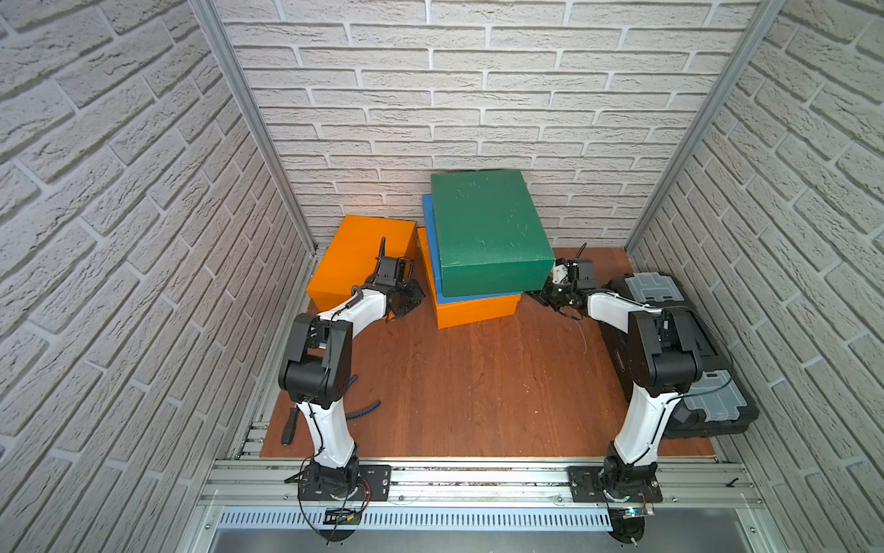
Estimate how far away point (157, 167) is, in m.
0.605
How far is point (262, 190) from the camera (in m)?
0.959
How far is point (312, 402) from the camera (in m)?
0.541
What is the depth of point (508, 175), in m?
0.912
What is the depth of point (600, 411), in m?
0.865
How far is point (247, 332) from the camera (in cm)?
89.4
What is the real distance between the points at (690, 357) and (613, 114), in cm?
68.0
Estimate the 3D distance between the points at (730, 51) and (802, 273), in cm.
54.3
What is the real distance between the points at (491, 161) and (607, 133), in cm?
33.3
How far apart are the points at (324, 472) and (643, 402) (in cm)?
60.3
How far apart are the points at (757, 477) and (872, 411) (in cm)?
31.6
